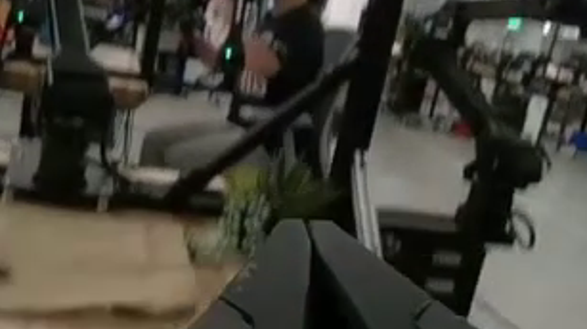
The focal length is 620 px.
depth of the point at (423, 125)
[mm]
6618 mm
From this vantage point, how far off is the point at (576, 266) (mm)?
4251 mm
Which is nearer to the camera, would you say: the point at (498, 299) or the point at (285, 167)?
The point at (285, 167)
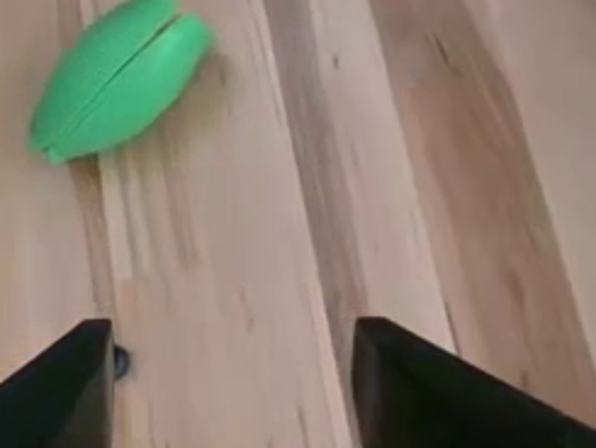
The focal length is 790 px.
depth of the point at (305, 120)
[mm]
335 mm
From this vantage point, how far off is the point at (580, 188) (mm)?
307 mm
Which is nearer to the camera, would you say: the point at (324, 359) or the point at (529, 424)?
The point at (529, 424)
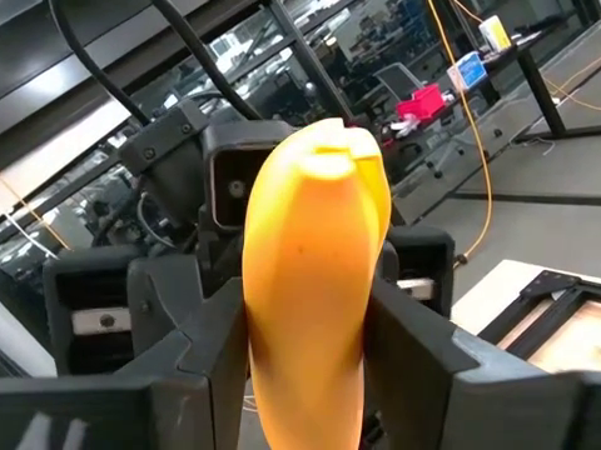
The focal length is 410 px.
depth of the point at (470, 24)
[mm]
3776 mm
From this vantage point, how far off is the point at (411, 48) (mm)?
3879 mm
Which is nearer to the camera, would you say: the point at (63, 150) or the point at (472, 73)?
The point at (472, 73)
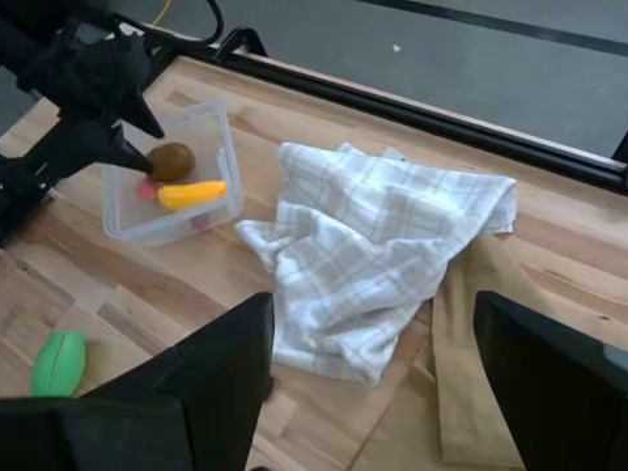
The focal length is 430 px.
depth of the point at (143, 291)
[mm]
531 mm
From this vantage point, how far off is the point at (276, 24) (mm)?
2120 mm
Which is nearer to the camera, would you say: the point at (295, 278) or the point at (556, 356)?
The point at (556, 356)
